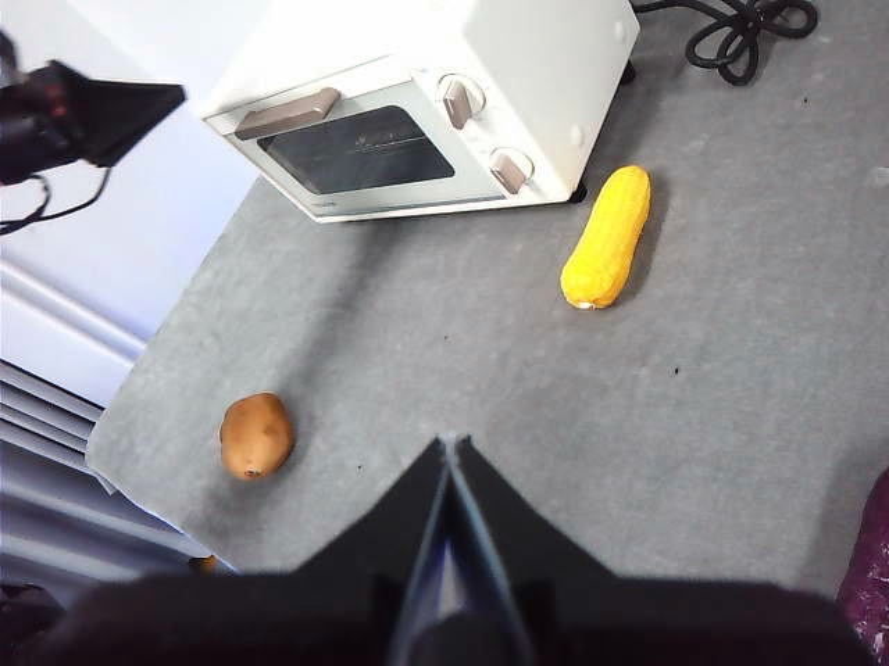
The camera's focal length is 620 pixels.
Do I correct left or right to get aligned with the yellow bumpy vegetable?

That's right.

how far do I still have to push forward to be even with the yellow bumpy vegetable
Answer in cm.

The yellow bumpy vegetable: 32.1 centimeters.

